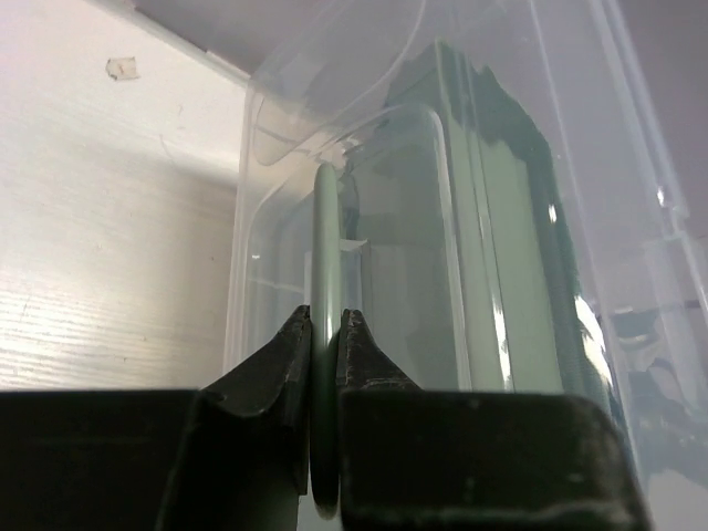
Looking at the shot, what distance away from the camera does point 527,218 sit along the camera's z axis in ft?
0.604

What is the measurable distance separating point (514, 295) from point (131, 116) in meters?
0.360

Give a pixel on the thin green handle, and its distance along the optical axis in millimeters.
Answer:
[328,221], 99 millimeters

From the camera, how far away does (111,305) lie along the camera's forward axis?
328mm

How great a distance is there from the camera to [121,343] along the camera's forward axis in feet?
1.069

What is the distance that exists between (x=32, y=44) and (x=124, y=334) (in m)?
0.244

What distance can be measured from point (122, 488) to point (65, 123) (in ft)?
1.308

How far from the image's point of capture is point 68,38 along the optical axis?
36.3 cm

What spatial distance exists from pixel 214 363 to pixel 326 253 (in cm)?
30.4

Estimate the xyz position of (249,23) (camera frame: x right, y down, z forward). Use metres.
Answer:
(-0.097, -0.248, 0.435)

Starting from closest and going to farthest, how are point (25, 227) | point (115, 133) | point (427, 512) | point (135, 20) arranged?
point (427, 512) < point (25, 227) < point (115, 133) < point (135, 20)

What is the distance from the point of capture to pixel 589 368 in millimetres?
166

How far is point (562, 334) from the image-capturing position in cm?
16.8

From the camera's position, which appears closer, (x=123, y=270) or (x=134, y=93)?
(x=123, y=270)

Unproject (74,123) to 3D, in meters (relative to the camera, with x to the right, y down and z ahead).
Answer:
(-0.219, -0.118, 0.348)

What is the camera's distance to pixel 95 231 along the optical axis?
336mm

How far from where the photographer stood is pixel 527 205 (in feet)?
0.611

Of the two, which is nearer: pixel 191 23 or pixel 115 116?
pixel 115 116
